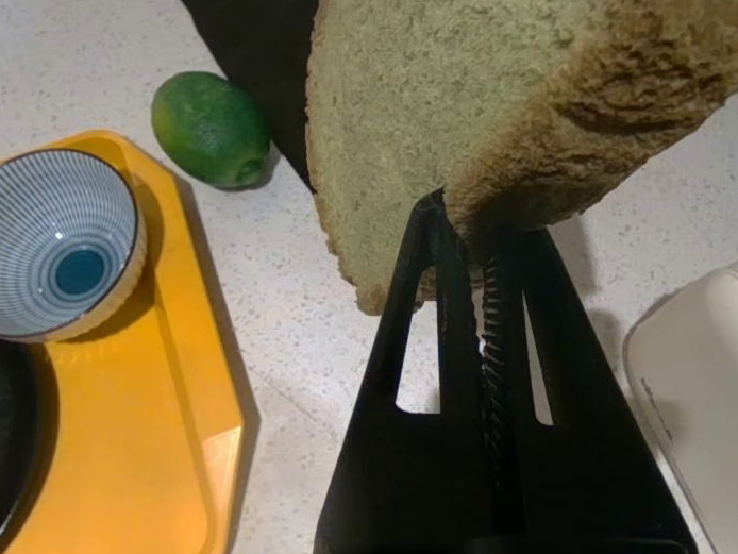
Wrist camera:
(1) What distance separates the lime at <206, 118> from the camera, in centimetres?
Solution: about 41.1 centimetres
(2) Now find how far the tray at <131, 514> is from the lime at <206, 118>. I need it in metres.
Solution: about 0.227 metres
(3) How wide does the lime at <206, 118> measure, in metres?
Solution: about 0.077 metres
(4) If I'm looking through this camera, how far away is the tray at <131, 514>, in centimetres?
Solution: about 37.1 centimetres
